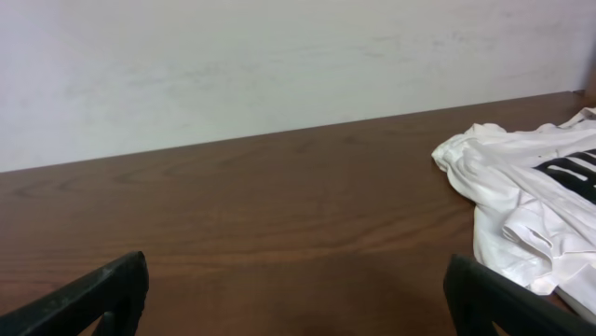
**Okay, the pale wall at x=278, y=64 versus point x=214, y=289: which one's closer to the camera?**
Point x=214, y=289.

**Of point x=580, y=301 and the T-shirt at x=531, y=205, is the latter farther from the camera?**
Yes.

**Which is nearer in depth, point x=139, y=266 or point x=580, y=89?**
Point x=139, y=266.

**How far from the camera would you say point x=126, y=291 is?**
8.4cm.

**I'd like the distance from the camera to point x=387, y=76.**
56.9cm.

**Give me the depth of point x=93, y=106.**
57.5cm.

